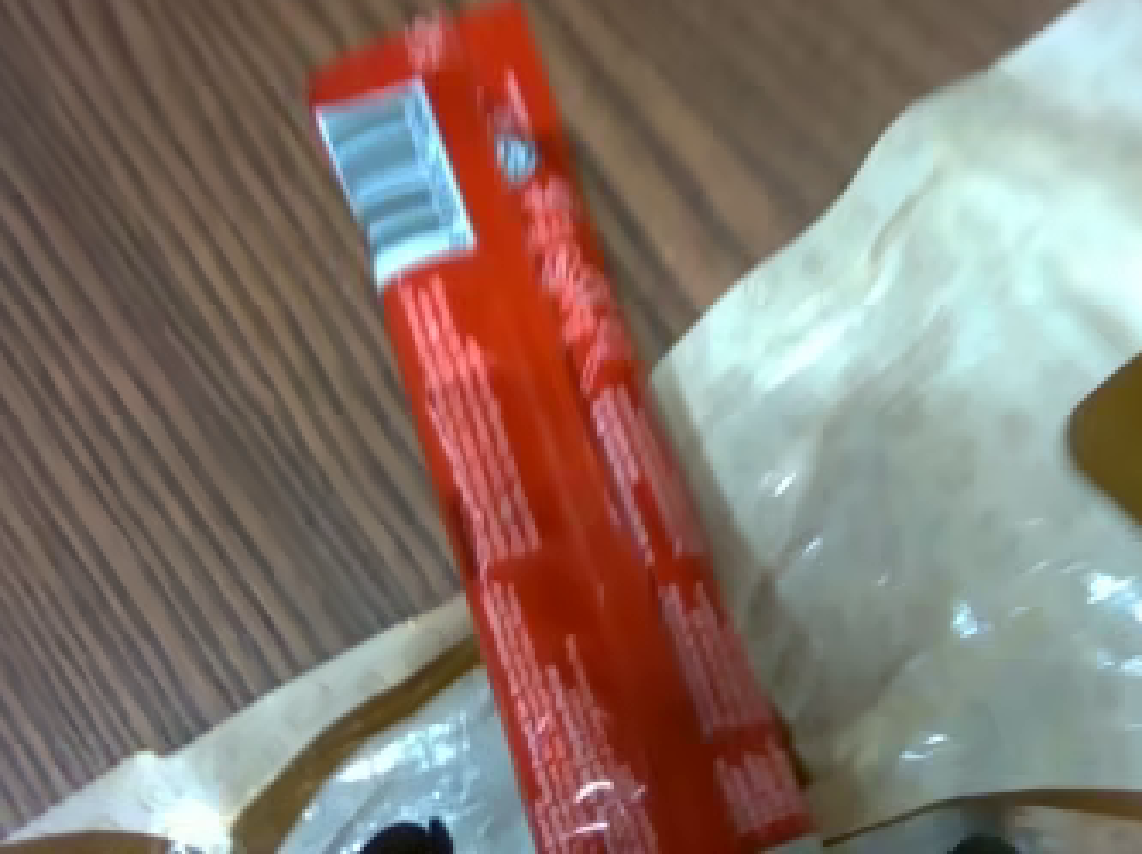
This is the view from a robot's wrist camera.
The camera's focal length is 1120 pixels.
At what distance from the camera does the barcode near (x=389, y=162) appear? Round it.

Maybe 6 inches.

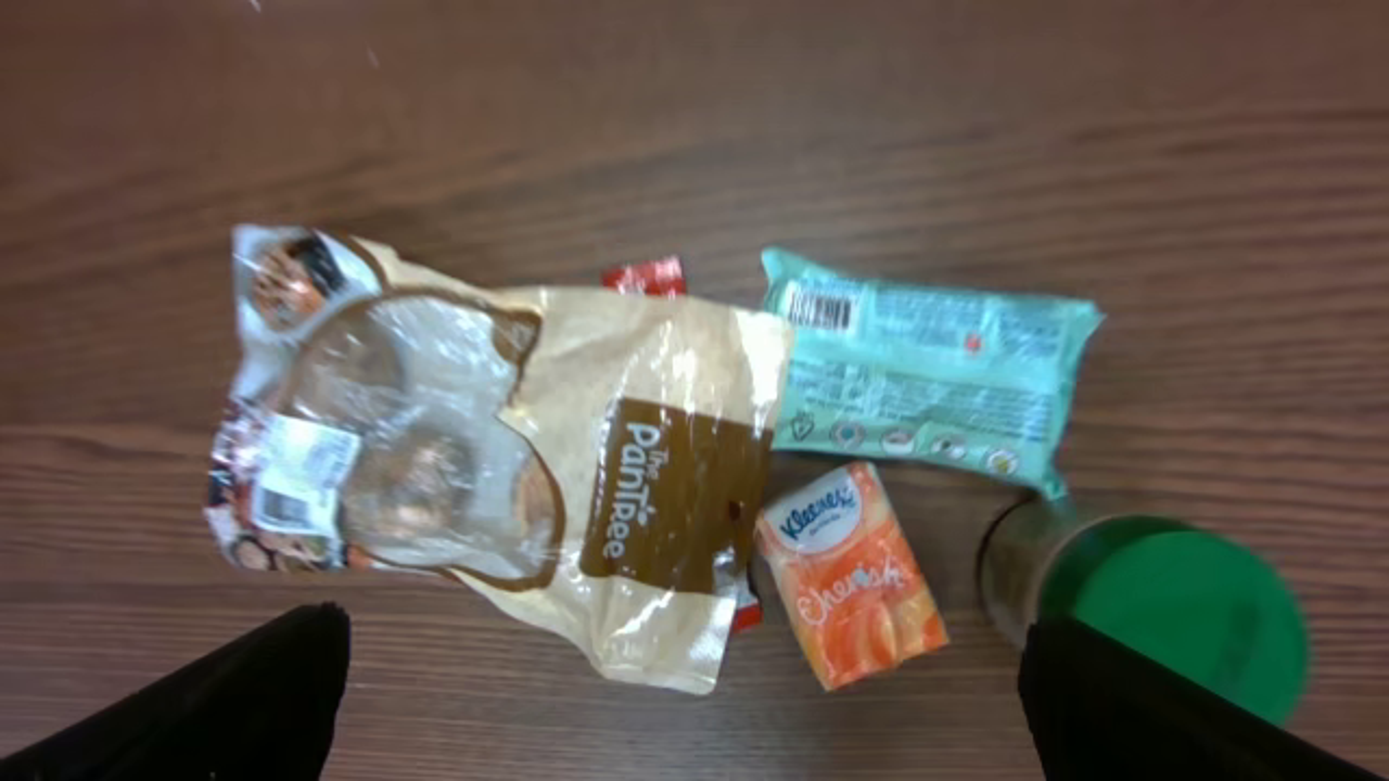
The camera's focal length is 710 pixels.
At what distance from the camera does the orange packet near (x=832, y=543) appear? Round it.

Maybe 10 inches.

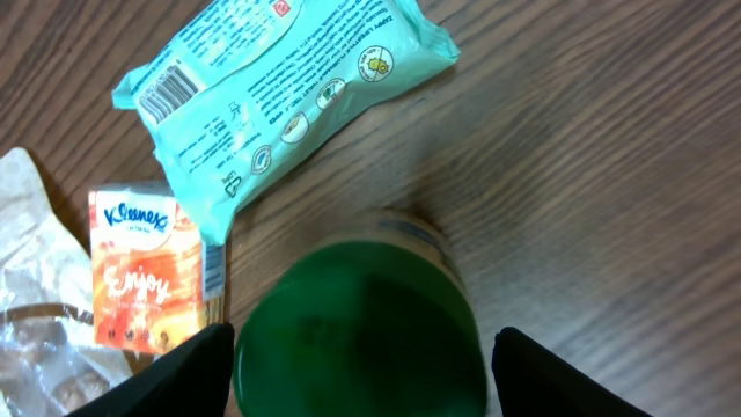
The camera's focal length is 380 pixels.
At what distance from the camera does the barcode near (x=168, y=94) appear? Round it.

Maybe 6 inches.

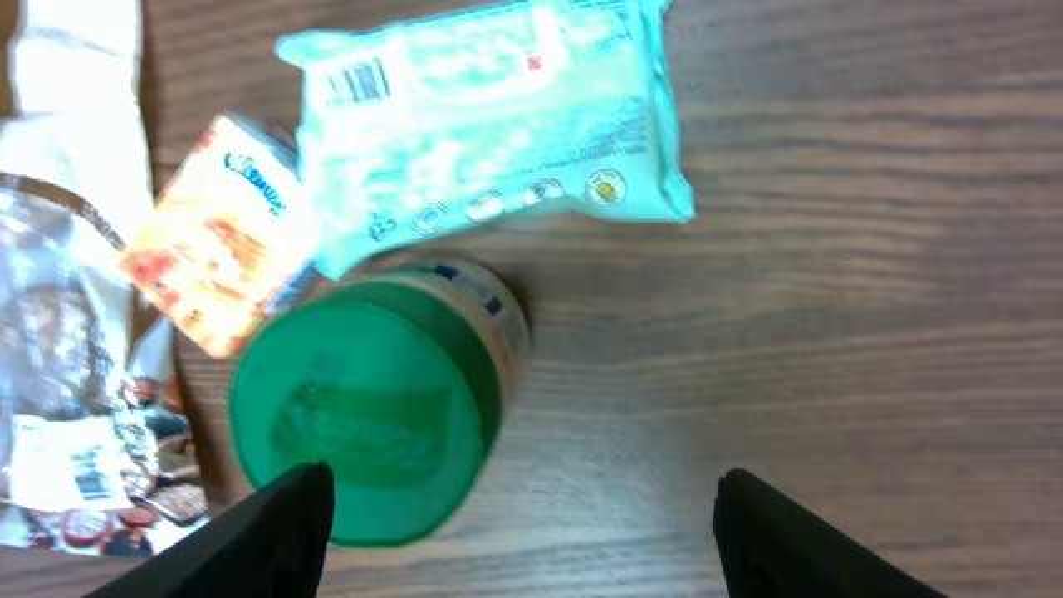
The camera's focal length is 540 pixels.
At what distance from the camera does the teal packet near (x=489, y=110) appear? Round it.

Maybe 7 inches.

